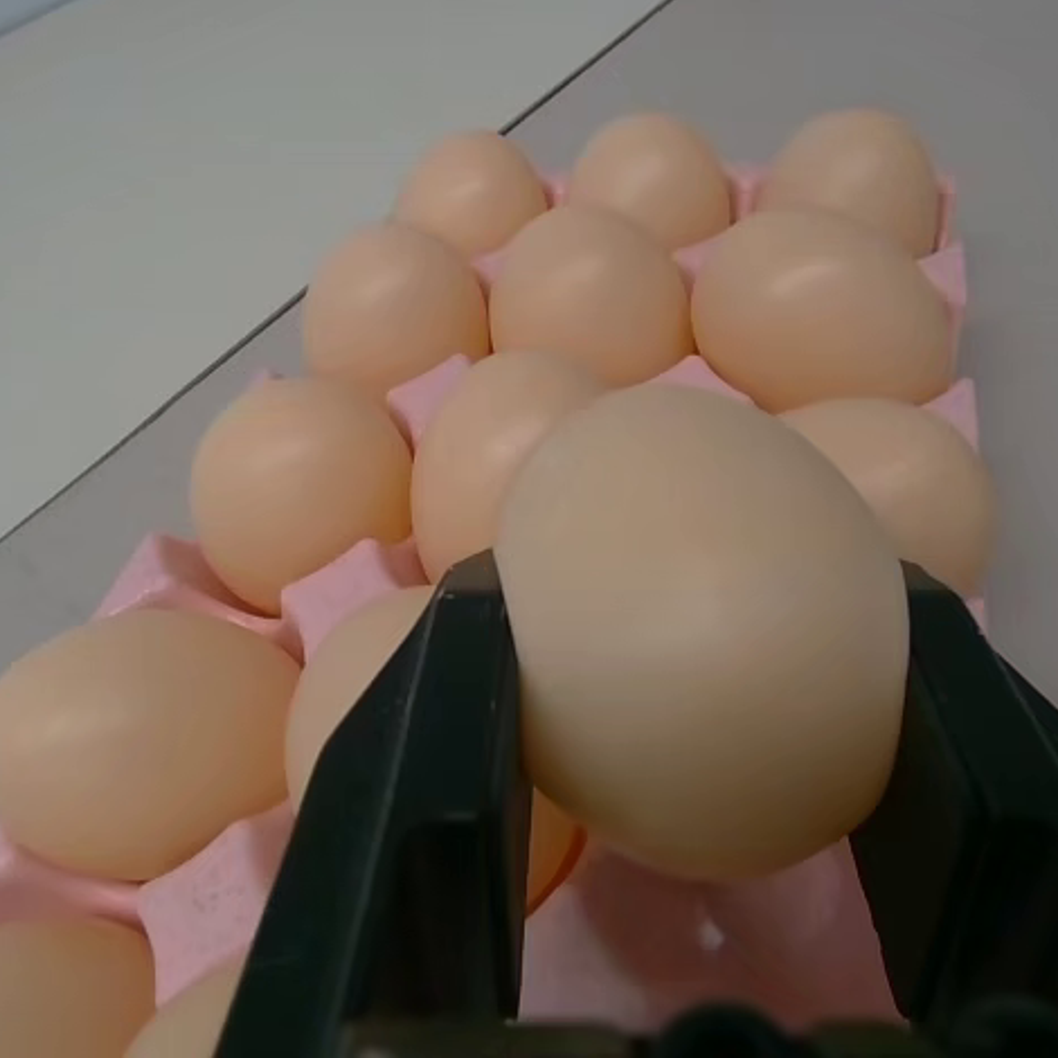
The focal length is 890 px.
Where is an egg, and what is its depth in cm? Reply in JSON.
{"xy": [705, 595], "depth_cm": 6.7}
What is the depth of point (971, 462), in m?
0.119
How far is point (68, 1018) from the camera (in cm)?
9.9
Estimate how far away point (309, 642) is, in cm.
12.4
